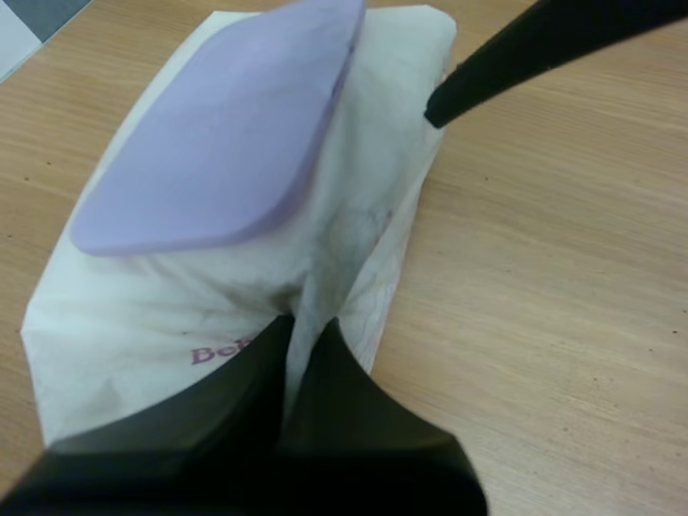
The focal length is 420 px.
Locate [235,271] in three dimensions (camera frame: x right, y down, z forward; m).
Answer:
(-0.032, 0.004, 0.117)

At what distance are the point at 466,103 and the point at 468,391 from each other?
0.121 m

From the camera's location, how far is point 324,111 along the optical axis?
0.129 meters

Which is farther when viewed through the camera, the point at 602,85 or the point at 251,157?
the point at 602,85

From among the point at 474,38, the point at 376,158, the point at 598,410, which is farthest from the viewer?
the point at 474,38

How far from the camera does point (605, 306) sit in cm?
18.8

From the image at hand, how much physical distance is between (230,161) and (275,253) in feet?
0.093

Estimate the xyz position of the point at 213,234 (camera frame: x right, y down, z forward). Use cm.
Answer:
(-3.4, -0.5, 10.4)

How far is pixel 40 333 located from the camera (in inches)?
5.13

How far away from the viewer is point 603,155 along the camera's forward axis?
0.756 feet

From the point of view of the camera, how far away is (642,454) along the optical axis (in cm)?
16.0

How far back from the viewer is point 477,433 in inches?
6.38

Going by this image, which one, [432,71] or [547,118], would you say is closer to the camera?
[432,71]

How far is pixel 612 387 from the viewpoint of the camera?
171 millimetres

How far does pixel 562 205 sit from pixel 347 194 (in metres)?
0.138

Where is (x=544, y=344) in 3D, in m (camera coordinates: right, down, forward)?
(0.083, 0.038, 0.179)

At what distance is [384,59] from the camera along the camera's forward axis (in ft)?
0.542

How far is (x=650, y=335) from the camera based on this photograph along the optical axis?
18.2cm

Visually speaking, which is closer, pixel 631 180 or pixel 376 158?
pixel 376 158

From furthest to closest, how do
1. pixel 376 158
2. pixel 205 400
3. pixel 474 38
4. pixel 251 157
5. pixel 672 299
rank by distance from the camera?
pixel 474 38 → pixel 672 299 → pixel 376 158 → pixel 251 157 → pixel 205 400

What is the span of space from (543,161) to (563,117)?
0.039 metres

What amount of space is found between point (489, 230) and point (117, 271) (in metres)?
0.161
